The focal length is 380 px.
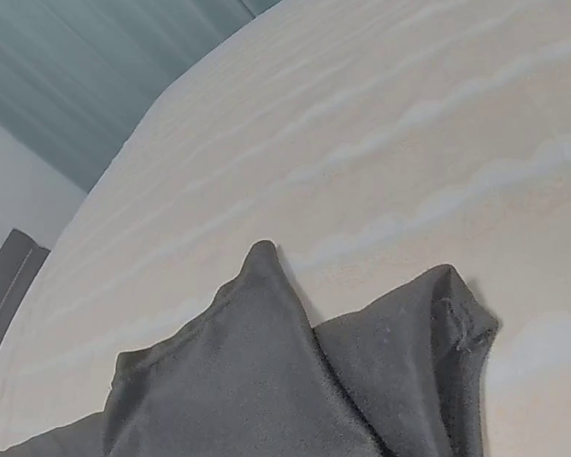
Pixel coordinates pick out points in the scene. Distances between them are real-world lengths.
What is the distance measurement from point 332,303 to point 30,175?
2.60 meters

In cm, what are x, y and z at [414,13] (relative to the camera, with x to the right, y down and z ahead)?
(11.0, -20.2, 32.1)

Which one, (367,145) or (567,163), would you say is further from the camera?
(367,145)

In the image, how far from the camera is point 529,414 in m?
0.08

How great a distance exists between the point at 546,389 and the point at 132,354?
0.23 metres

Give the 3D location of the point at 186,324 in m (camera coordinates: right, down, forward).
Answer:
(-0.061, 0.056, 0.226)

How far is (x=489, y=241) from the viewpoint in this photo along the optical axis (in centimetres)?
12.6

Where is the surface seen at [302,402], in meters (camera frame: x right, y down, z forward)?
(0.005, 0.067, 0.139)

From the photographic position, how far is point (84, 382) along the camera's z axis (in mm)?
298

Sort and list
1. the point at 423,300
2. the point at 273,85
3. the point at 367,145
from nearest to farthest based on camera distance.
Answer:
the point at 423,300 → the point at 367,145 → the point at 273,85

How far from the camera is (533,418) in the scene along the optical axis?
0.262ft

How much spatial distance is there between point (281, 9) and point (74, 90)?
1473 millimetres

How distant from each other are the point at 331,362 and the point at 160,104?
1215 millimetres

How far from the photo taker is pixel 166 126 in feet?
2.48

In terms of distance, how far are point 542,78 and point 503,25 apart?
0.08m

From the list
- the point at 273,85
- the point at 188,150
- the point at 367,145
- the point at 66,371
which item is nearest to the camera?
the point at 367,145

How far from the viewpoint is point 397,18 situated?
0.34 metres

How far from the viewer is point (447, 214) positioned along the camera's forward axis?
14.7 cm

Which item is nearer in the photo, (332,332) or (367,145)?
(332,332)

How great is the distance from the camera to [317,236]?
0.20m

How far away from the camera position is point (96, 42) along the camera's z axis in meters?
1.67

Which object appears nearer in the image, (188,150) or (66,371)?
(66,371)
